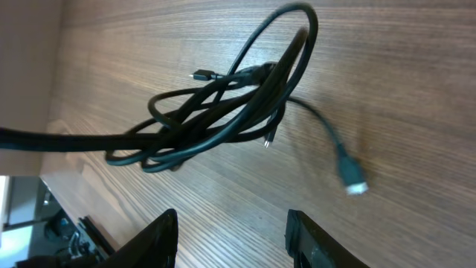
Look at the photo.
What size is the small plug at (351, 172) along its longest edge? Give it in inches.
My estimate is 2.0 inches.
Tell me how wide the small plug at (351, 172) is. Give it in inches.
I'd say 0.8 inches.
